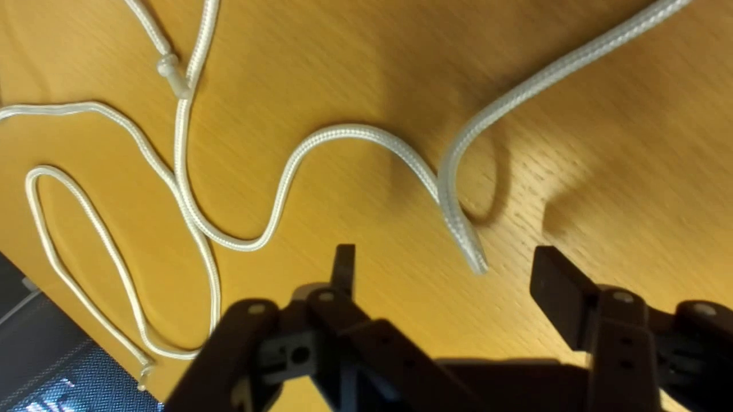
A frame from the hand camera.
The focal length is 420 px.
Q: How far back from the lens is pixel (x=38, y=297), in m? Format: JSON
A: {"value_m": 0.455}
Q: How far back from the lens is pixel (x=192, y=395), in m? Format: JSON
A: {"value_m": 0.083}
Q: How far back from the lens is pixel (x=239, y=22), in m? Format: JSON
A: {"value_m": 0.193}
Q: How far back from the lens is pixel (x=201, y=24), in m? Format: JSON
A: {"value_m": 0.199}
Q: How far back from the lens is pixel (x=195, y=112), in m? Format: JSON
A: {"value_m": 0.232}
